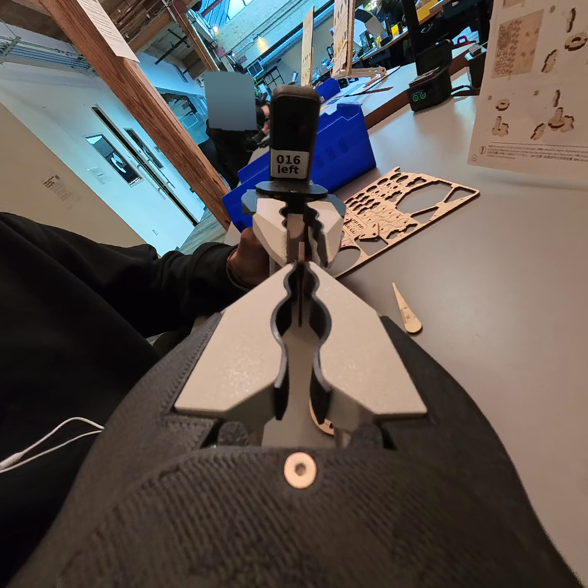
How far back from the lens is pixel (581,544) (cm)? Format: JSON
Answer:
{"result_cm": 10}
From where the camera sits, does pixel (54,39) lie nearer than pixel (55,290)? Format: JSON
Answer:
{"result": false}
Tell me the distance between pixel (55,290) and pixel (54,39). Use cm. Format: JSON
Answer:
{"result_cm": 610}
